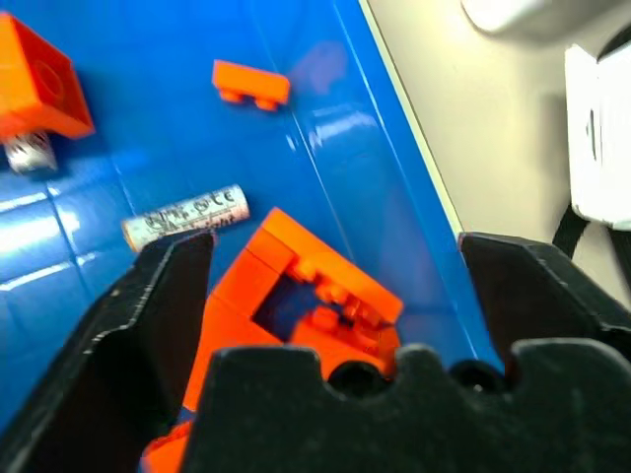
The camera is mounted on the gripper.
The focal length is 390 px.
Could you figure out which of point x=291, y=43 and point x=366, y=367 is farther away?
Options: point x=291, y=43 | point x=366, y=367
point x=291, y=43
